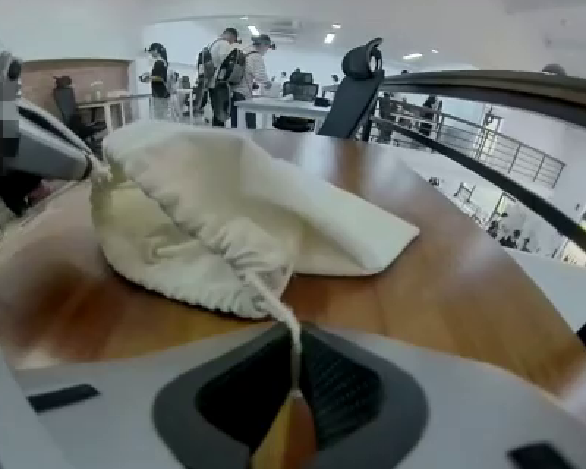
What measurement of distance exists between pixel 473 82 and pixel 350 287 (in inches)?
23.24

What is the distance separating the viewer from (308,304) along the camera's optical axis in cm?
16.4

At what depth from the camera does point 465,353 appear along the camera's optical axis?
0.130 meters

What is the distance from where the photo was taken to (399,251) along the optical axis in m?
0.220

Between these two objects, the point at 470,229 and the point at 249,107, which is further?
the point at 249,107

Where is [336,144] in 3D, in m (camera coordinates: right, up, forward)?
(0.134, 0.277, 0.639)

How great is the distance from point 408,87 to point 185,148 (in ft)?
2.953

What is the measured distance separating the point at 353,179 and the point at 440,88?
48.1cm

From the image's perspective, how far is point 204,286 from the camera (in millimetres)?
150

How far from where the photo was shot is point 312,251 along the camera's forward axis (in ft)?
0.603

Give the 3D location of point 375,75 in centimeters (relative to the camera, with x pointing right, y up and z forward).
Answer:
(32.0, 60.7, 69.5)

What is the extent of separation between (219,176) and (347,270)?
12.9 cm

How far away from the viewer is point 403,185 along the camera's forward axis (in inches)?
15.79

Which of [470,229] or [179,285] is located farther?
[470,229]

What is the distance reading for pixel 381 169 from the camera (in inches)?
18.69

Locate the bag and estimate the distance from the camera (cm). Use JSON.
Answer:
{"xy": [252, 207], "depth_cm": 15.2}

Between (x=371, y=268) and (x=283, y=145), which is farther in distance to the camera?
(x=283, y=145)

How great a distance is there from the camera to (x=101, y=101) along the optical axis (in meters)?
2.308
